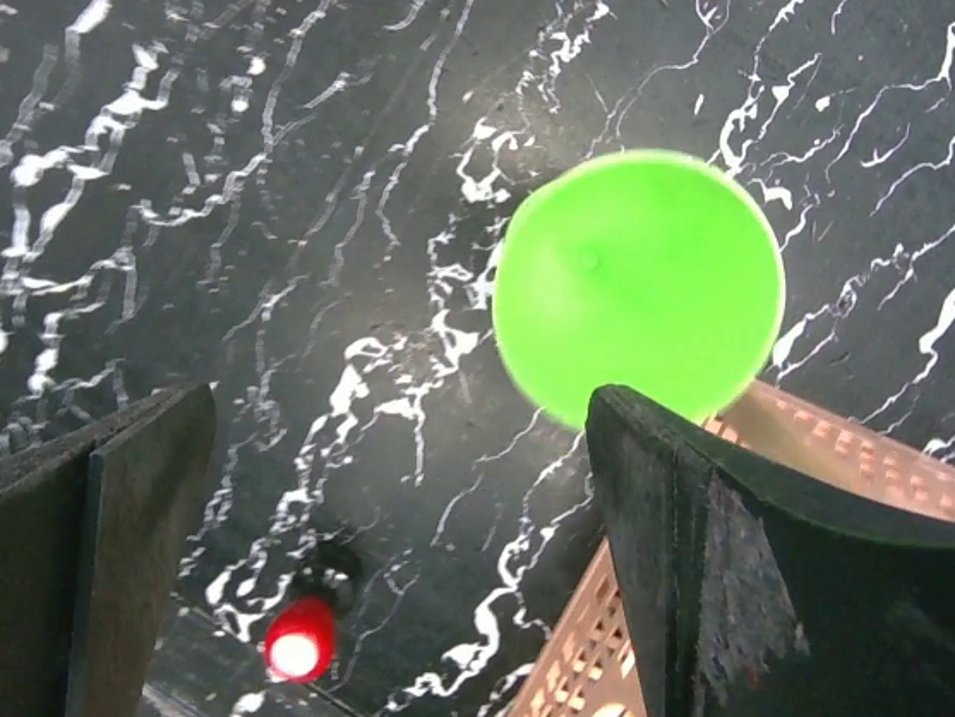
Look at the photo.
Operator: How far left or right of the fingertips is the basket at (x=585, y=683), in metres? No need to be exact.
Robot: Right 0.09 m.
